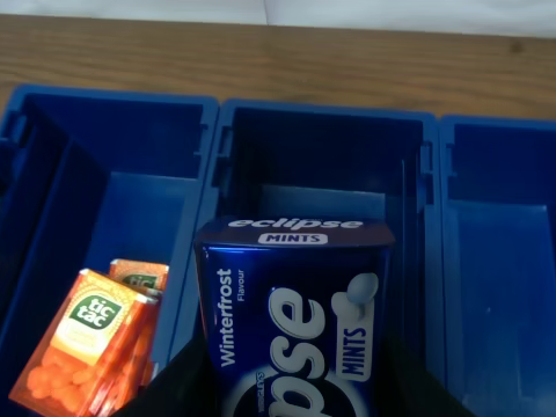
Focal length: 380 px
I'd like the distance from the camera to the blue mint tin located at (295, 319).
Around 65 mm.
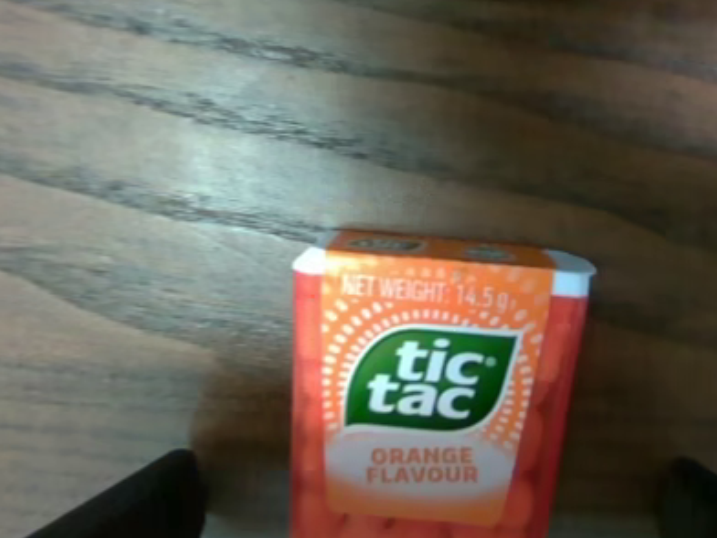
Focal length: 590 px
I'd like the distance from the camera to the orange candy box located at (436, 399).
Around 80 mm.
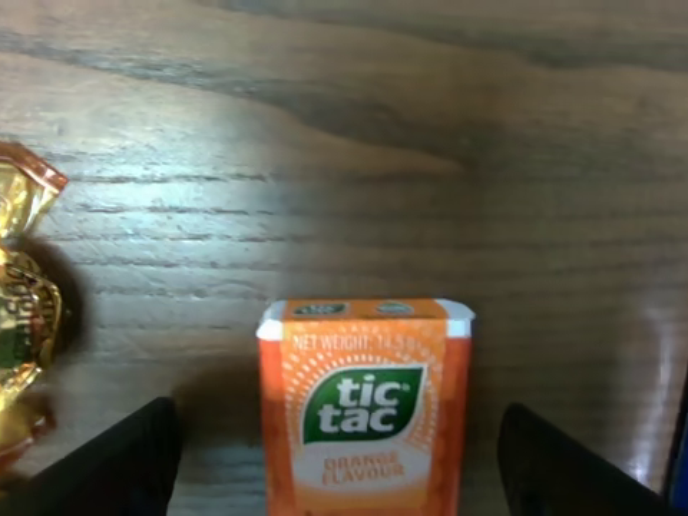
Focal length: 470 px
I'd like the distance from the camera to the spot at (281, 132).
Around 92 mm.
